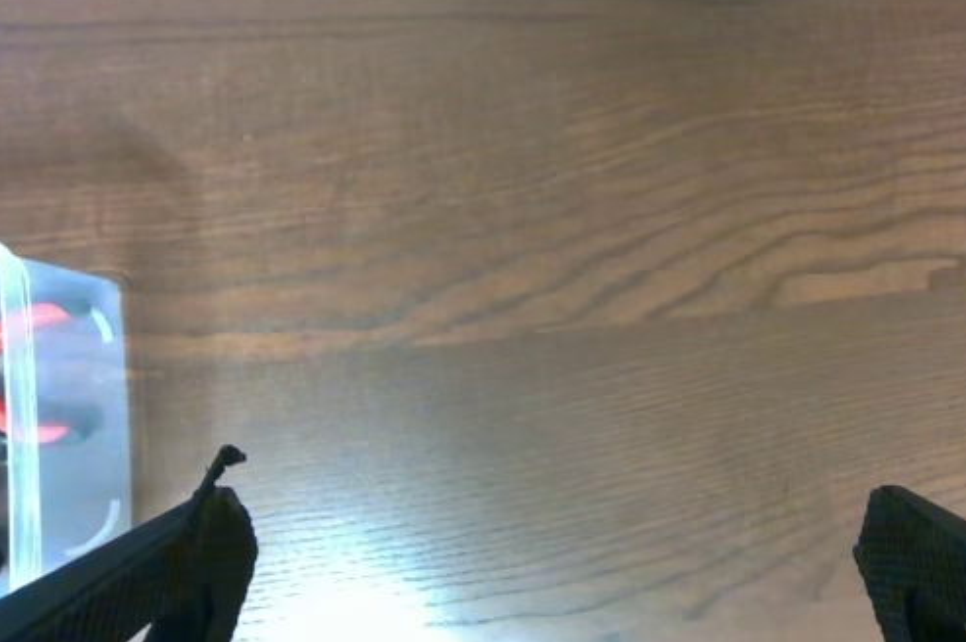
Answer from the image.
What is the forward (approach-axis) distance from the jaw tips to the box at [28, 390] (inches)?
6.3

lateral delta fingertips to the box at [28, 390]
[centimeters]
22.8 left

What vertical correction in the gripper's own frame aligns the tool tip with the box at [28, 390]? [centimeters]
7.6 down

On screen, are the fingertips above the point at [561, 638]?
yes

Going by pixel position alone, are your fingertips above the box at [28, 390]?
no

